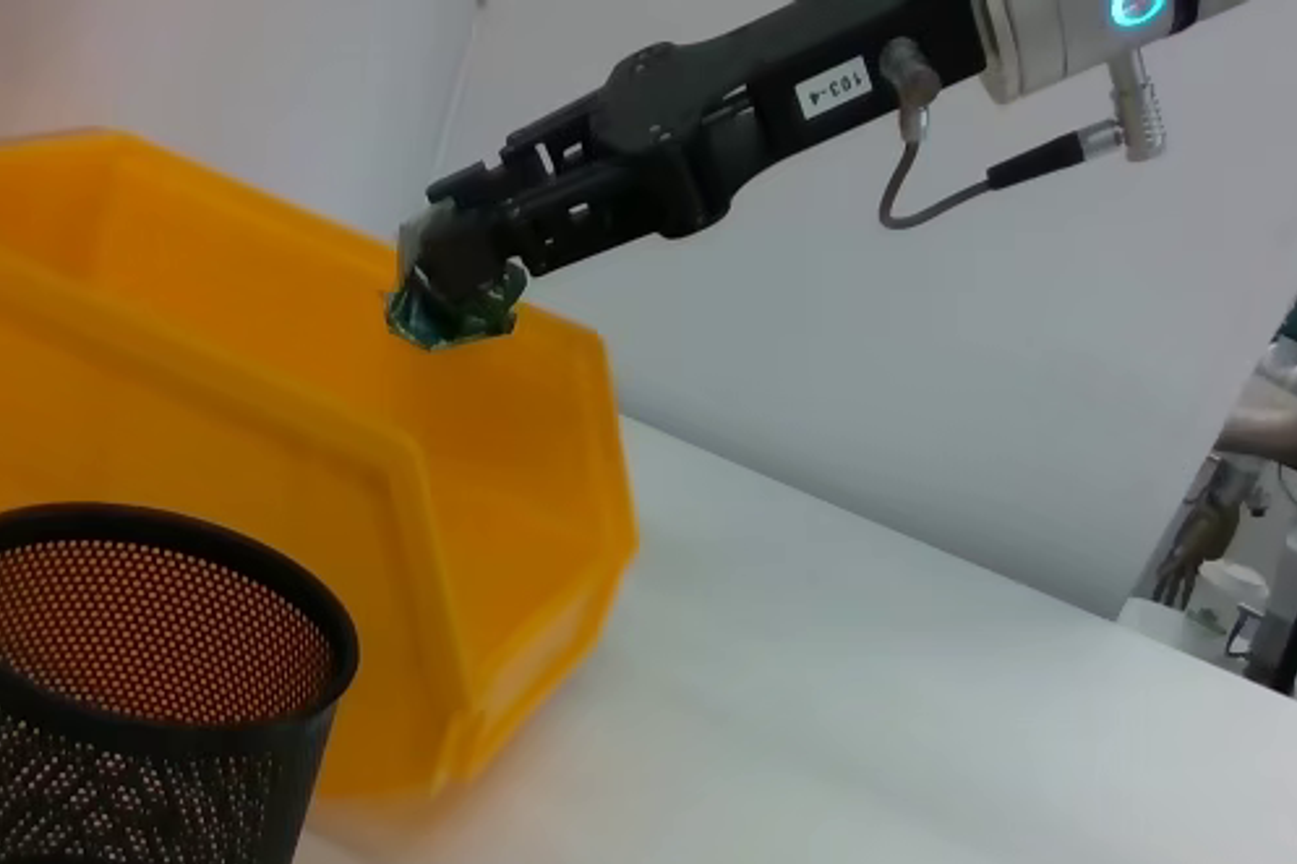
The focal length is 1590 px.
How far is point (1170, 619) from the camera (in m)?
2.053
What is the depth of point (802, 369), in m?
0.798
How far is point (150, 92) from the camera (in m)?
0.551
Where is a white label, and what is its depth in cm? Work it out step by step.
Location: (833, 90)
Edges: (799, 103), (865, 73)
Apparent span = sqrt((865 - 799)**2 + (103 - 73)**2) = 72 px
True span ~ 1.8 cm
Depth = focal length * true span / apparent span = 1590 * 1.8 / 72 = 39.8 cm
